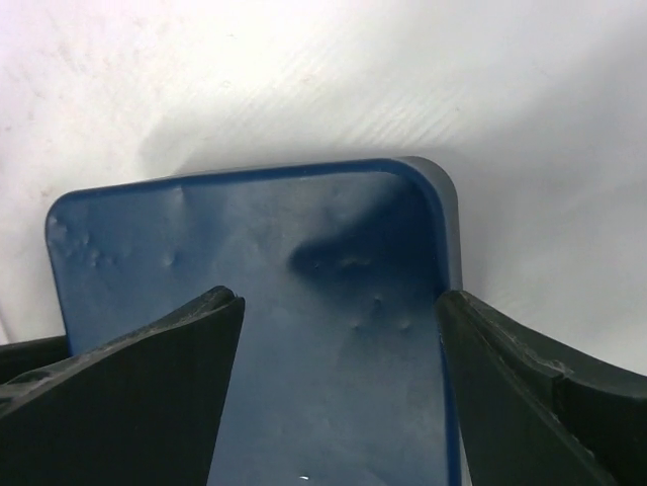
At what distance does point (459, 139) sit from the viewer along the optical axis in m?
0.191

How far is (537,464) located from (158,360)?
74 millimetres

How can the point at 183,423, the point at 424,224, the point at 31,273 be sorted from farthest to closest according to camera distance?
the point at 31,273 > the point at 424,224 > the point at 183,423

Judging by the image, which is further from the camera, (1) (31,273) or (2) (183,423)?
(1) (31,273)

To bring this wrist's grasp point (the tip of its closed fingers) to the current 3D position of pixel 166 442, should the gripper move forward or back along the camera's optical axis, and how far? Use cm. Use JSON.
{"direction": "back", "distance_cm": 5.7}

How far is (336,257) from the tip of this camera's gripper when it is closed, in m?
0.014

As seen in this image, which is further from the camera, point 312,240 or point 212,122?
point 212,122

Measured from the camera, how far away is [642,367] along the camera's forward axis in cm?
18.2

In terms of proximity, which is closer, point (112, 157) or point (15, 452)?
point (15, 452)

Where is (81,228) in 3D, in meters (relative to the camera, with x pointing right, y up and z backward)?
(-0.110, 0.007, -0.205)

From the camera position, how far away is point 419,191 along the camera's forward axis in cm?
14.0

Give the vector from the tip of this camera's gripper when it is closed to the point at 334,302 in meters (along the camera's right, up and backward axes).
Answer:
(-0.001, -0.003, -0.011)

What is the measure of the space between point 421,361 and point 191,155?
0.171 meters

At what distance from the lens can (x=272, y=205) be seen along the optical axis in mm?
161

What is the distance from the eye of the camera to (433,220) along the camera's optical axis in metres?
0.141

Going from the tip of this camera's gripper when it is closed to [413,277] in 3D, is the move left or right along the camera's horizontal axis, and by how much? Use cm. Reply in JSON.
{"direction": "right", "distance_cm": 2.5}

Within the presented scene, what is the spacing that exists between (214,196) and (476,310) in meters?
0.104

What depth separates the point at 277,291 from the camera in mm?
168

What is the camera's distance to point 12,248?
327mm

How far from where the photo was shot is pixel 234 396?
19.1 centimetres

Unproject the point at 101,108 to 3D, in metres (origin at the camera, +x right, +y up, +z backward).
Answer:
(-0.132, 0.080, -0.266)

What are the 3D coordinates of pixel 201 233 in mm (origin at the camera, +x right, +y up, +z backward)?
(-48, 4, -176)

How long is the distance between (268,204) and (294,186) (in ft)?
0.041

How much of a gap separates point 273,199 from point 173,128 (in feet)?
0.398

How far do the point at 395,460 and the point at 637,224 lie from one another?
0.136 meters

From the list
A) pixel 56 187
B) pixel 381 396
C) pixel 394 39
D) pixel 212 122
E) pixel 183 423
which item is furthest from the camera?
pixel 56 187

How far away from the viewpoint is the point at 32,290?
1.079 ft
